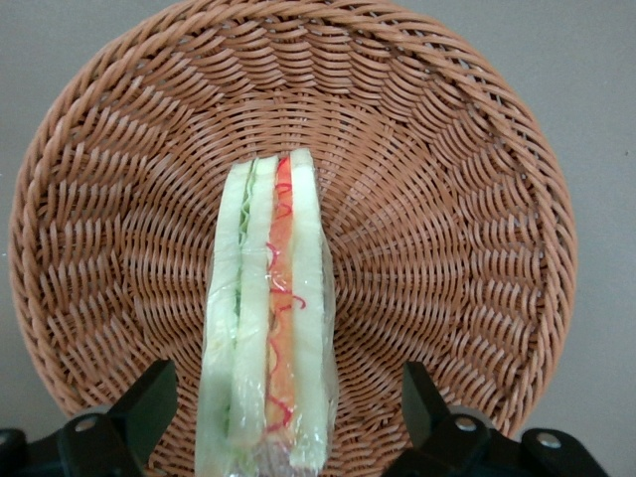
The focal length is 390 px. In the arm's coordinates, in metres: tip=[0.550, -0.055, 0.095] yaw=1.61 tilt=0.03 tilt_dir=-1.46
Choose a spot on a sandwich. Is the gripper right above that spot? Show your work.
Sandwich: pixel (269, 329)
Going straight down, the gripper lands at: (292, 367)
Gap right in the image ≈ -0.007 m
Gap up in the image ≈ 0.020 m
Image right, in the arm's axes = (cos(yaw), sin(yaw)) = (cos(1.61), sin(1.61)) = (-0.039, 0.999)
Image up, in the arm's axes = (-sin(yaw), cos(yaw)) = (-0.999, -0.039)
Move = gap right × image right + gap up × image up = -0.007 × (-0.039, 0.999) + 0.020 × (-0.999, -0.039) = (-0.020, -0.008) m
Target = tip + move = (0.550, -0.055) + (-0.020, -0.008) = (0.530, -0.063) m
Length of the move = √((-0.020)² + (-0.008)²) = 0.022 m
Lined up (within 0.02 m)? 0.022 ≥ 0.02, so no
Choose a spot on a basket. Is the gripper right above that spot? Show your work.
Basket: pixel (447, 199)
Going straight down, the gripper lands at: (292, 367)
Gap right in the image ≈ 0.087 m
Gap up in the image ≈ 0.066 m
Image right, in the arm's axes = (cos(yaw), sin(yaw)) = (cos(1.61), sin(1.61)) = (-0.039, 0.999)
Image up, in the arm's axes = (-sin(yaw), cos(yaw)) = (-0.999, -0.039)
Move = gap right × image right + gap up × image up = 0.087 × (-0.039, 0.999) + 0.066 × (-0.999, -0.039) = (-0.069, 0.084) m
Target = tip + move = (0.550, -0.055) + (-0.069, 0.084) = (0.481, 0.029) m
Length of the move = √((-0.069)² + 0.084²) = 0.109 m
Lined up (within 0.02 m)? 0.109 ≥ 0.02, so no
